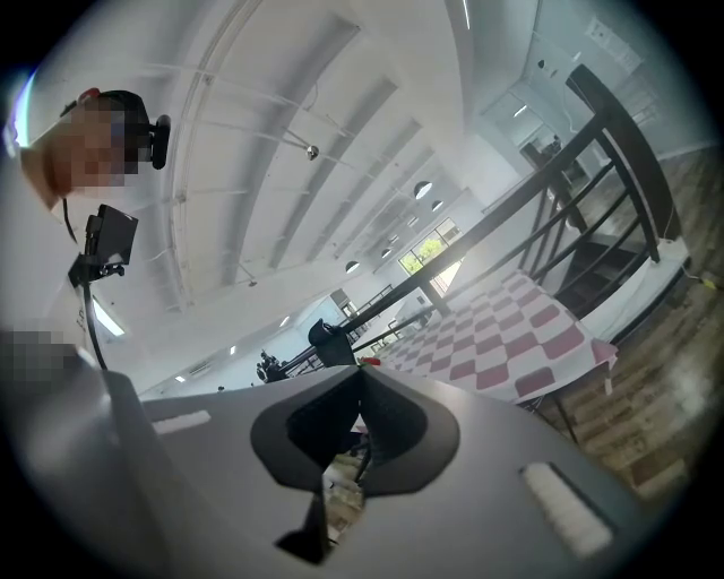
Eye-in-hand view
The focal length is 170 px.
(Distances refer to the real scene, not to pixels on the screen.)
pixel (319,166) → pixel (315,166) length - 14 centimetres
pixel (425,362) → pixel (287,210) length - 466 centimetres
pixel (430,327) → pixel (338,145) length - 414 centimetres
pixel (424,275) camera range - 105 centimetres
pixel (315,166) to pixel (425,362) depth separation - 275 centimetres
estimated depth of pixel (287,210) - 408 centimetres
